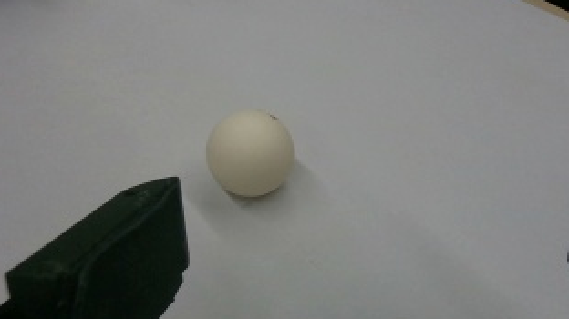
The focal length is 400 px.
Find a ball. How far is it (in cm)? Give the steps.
Location: (250, 154)
Endpoints: (206, 154), (294, 154)
Span in the image = 294 - 206 = 88 px
Actual span ≈ 3.8 cm
Depth = focal length * actual span / span in the image = 400 * 3.8 / 88 = 17.3 cm
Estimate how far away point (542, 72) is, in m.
0.32
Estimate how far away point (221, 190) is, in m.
0.19
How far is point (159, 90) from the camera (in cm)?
23.2
